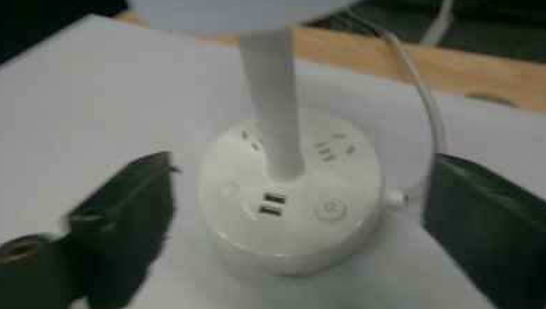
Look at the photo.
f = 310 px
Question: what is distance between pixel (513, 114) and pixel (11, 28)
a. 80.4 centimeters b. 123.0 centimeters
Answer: a. 80.4 centimeters

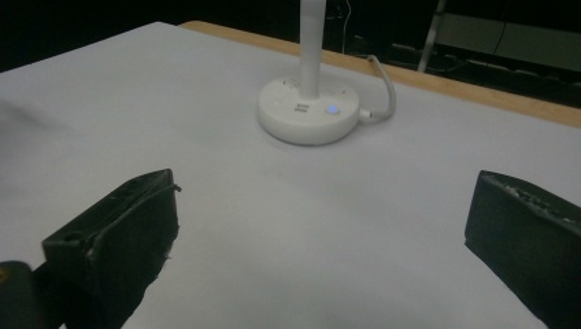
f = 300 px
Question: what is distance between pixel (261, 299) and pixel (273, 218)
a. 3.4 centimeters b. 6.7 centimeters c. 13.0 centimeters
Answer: b. 6.7 centimeters

